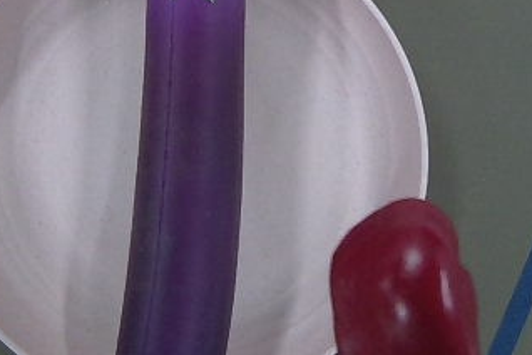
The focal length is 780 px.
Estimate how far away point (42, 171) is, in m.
0.330
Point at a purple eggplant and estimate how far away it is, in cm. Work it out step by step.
Pixel: (189, 168)
Edges: (140, 130), (240, 138)
Apparent size = √((240 − 140)² + (138 − 130)²) = 100 px
Actual size ≈ 3.7 cm
Distance = focal length × actual size ÷ apparent size = 780 × 3.7 ÷ 100 = 28.9 cm
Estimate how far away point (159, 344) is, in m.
0.282
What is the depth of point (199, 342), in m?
0.284
